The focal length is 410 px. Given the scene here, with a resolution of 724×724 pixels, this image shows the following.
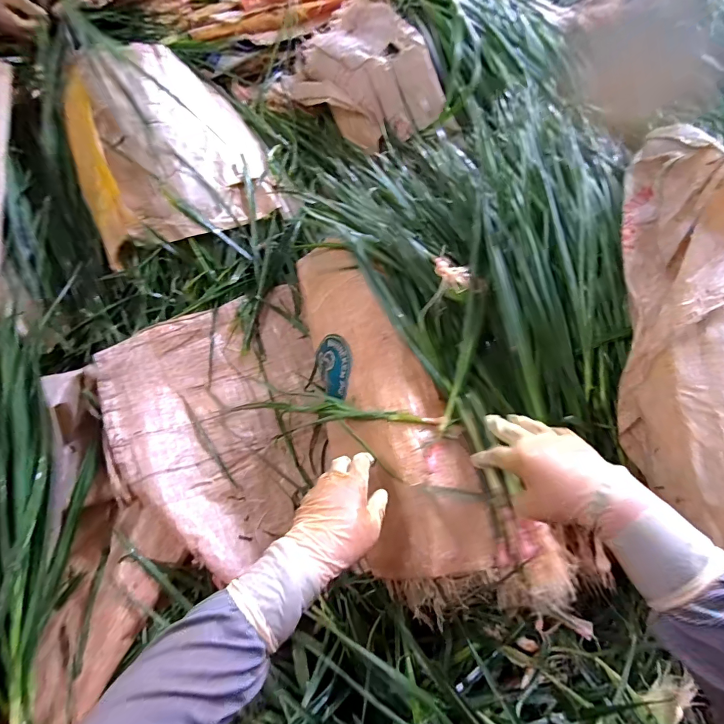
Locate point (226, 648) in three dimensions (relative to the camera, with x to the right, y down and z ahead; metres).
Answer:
(-0.092, 0.193, 0.273)

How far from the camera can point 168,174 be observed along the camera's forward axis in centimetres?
71.6

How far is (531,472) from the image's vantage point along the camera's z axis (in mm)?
351

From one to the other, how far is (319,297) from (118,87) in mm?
586

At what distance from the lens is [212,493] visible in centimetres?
59.0

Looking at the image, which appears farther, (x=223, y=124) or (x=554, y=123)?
(x=223, y=124)

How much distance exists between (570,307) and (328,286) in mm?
343

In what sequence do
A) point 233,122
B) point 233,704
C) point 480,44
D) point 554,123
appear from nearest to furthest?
point 233,704
point 554,123
point 480,44
point 233,122

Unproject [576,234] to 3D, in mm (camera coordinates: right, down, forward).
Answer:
(267, -159, 504)

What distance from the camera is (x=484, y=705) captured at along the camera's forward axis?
40.7cm

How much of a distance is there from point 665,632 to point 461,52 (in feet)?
2.79

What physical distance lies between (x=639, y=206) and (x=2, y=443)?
34.10 inches

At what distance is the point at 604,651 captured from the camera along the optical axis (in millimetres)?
475

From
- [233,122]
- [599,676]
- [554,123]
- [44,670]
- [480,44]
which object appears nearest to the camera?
[599,676]

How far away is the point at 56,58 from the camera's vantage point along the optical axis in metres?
0.79

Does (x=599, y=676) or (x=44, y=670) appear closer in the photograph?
(x=599, y=676)

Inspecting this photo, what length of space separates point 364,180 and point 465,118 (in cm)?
20.3

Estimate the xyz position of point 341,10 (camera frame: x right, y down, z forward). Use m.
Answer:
(-0.050, -0.832, 0.959)

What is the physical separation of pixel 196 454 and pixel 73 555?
0.20m

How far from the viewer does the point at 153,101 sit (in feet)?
2.57

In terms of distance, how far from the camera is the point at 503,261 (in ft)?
1.55

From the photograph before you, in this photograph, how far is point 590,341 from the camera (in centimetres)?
47.1

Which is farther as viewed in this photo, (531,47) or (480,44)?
(531,47)
